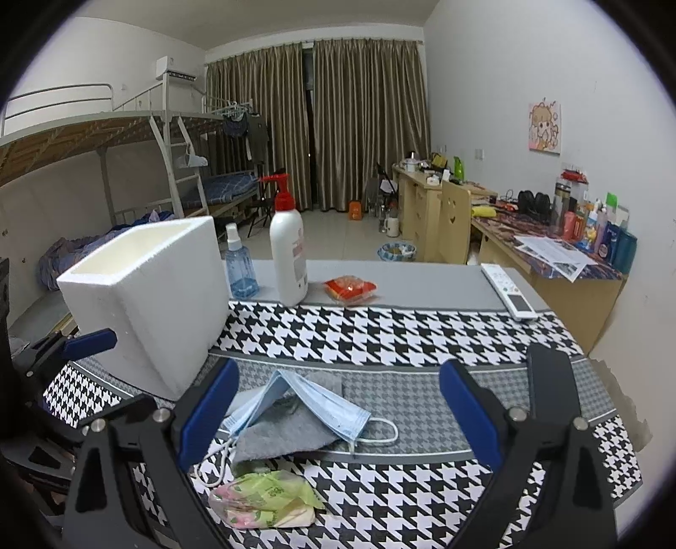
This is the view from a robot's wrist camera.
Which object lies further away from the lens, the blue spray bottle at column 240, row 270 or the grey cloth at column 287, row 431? the blue spray bottle
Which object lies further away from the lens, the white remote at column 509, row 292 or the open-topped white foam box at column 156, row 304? the white remote
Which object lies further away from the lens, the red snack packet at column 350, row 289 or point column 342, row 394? the red snack packet at column 350, row 289
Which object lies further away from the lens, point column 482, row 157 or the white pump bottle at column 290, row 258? point column 482, row 157
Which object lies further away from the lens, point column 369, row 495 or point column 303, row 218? point column 303, row 218
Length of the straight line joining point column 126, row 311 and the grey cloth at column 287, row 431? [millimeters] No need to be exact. 176 mm
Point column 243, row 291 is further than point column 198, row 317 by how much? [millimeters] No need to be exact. 133 mm
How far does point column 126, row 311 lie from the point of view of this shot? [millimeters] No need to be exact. 163 mm
